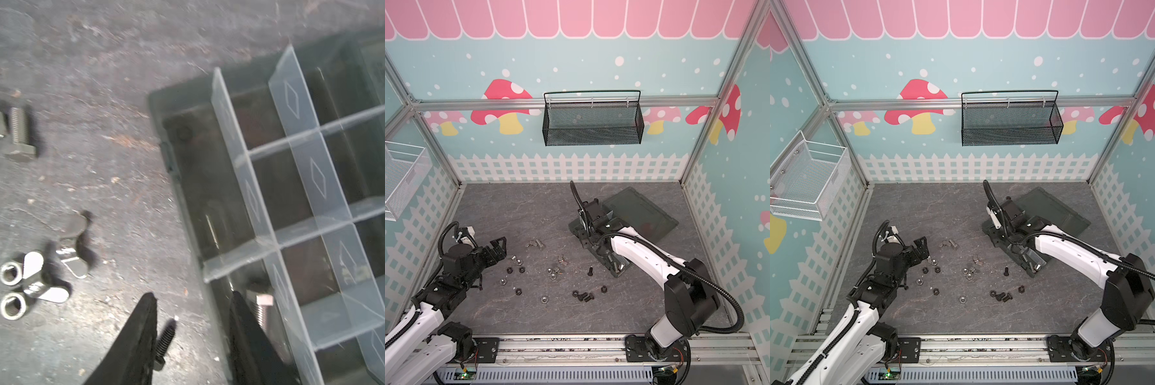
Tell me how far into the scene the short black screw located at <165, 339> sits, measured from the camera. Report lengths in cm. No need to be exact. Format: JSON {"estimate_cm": 21}
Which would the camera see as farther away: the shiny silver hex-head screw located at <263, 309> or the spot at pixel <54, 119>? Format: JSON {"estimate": "spot at pixel <54, 119>"}
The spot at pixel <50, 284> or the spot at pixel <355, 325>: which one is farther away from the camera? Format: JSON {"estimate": "spot at pixel <50, 284>"}
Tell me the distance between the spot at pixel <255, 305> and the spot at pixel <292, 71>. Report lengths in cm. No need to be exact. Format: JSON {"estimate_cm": 20}
